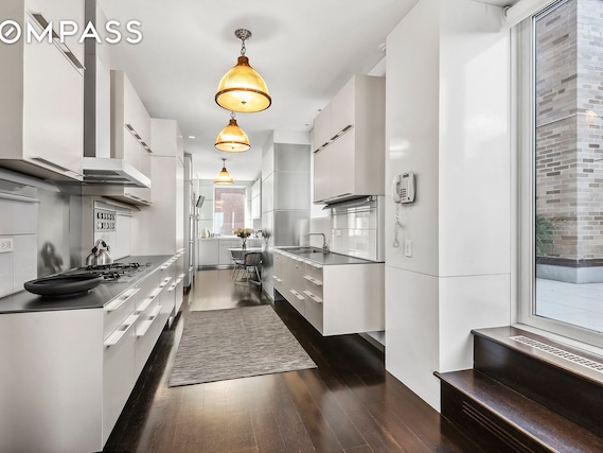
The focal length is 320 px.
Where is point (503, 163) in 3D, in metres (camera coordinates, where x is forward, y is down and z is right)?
(2.17, -0.42, 1.35)

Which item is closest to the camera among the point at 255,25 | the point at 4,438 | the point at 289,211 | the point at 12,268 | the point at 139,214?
the point at 4,438

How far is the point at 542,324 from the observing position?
2024mm

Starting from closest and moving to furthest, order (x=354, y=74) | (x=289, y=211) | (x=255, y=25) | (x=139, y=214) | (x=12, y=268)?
(x=12, y=268) < (x=255, y=25) < (x=354, y=74) < (x=139, y=214) < (x=289, y=211)

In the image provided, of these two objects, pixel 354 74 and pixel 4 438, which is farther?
pixel 354 74

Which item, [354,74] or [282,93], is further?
[282,93]

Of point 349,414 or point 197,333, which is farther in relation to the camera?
point 197,333

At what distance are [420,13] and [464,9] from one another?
28 cm

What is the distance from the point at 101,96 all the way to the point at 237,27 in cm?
118

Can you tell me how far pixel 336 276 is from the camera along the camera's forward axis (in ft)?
9.64

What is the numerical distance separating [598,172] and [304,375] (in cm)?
230

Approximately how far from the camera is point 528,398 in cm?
176

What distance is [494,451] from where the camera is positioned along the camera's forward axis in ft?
5.47

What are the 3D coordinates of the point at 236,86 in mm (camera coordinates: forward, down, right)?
(2326, -1035, -481)

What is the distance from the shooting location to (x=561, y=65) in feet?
6.25

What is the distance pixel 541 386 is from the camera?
66.7 inches

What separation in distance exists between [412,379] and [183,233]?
13.3 ft

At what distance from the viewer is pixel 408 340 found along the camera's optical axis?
237cm

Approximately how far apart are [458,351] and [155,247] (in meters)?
3.38

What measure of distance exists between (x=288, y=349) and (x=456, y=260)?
5.89 ft

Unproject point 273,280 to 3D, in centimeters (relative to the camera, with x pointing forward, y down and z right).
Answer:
(508, 87, -45)

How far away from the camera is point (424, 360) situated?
2.19 metres

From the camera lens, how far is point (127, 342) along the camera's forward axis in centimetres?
189
